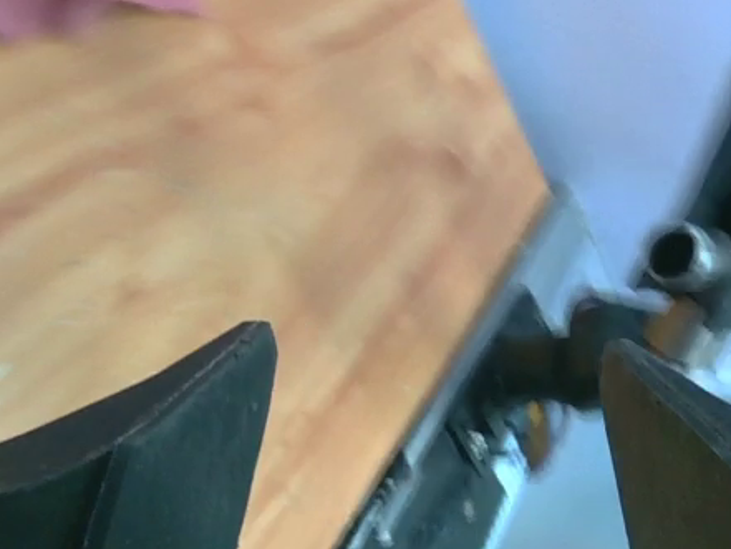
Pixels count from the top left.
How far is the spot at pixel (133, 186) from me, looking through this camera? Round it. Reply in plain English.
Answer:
Maybe 15 in.
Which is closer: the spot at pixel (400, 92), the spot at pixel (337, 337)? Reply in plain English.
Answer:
the spot at pixel (337, 337)
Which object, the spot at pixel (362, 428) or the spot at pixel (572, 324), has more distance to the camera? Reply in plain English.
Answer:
I'd go with the spot at pixel (572, 324).
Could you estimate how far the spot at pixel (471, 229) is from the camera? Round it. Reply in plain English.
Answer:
Roughly 26 in.
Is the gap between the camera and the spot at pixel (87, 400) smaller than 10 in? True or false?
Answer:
false
